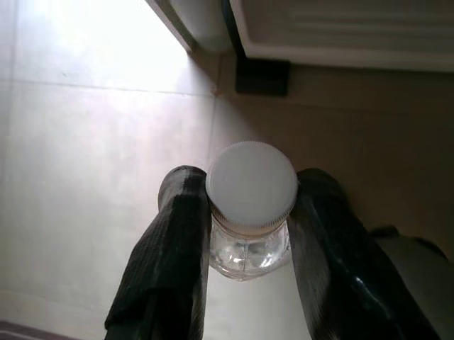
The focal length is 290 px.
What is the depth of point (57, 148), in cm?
75.2
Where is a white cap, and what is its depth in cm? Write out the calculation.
Position in the image: (251, 178)
Endpoints: (240, 143), (265, 233)
Size in pixels = sqrt((265 - 240)^2 + (233 - 143)^2) = 93 px
Physical size ≈ 2.9 cm
Distance = focal length * physical size / size in pixels = 290 * 2.9 / 93 = 9.0 cm
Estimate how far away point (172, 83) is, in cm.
67.7
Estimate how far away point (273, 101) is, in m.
0.628
